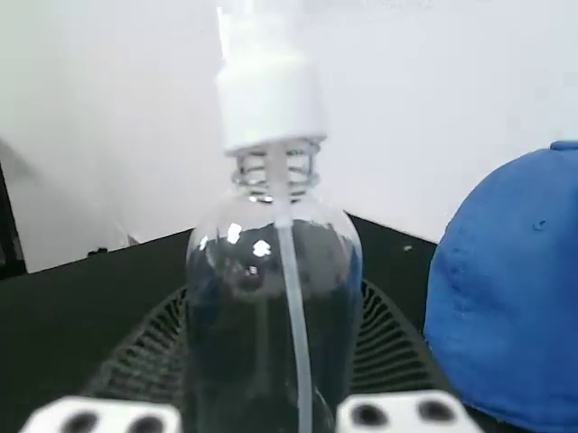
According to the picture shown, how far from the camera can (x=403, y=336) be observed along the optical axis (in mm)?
96

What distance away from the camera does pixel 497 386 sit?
0.171 metres

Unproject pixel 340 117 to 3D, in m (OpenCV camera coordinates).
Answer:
(0.060, -0.104, 0.442)

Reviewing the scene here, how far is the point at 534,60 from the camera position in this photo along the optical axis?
0.287 meters

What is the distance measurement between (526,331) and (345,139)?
0.308 meters

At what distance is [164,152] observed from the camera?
80.9cm

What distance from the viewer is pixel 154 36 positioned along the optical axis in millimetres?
690

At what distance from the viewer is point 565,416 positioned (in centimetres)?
15.7

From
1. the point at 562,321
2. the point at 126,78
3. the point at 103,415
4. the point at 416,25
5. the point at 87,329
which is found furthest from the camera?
the point at 126,78

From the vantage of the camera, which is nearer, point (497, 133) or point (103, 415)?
point (103, 415)

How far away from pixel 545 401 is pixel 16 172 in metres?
1.684

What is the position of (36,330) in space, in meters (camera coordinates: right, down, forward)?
(-0.157, 0.074, 0.261)

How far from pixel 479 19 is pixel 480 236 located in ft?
0.653

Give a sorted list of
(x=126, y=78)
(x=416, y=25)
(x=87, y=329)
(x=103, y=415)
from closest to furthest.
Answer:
(x=103, y=415), (x=87, y=329), (x=416, y=25), (x=126, y=78)

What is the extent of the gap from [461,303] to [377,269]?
0.439ft

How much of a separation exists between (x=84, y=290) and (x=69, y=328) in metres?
0.043

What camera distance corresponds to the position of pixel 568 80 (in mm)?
275

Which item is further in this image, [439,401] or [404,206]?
[404,206]

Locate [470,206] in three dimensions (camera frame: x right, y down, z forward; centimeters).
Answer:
(9.8, -0.4, 21.5)

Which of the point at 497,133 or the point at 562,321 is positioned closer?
the point at 562,321

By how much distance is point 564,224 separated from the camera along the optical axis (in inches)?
6.67

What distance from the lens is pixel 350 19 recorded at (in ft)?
1.287
